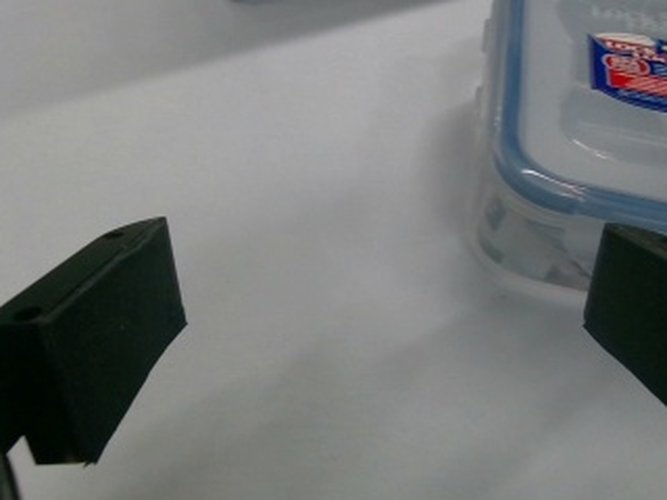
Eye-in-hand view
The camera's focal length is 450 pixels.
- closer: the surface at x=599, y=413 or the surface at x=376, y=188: the surface at x=599, y=413
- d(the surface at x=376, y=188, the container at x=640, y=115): 3.5 inches
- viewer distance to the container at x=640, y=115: 5.3 inches
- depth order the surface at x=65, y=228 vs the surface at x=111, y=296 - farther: the surface at x=65, y=228
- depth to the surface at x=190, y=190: 6.6 inches
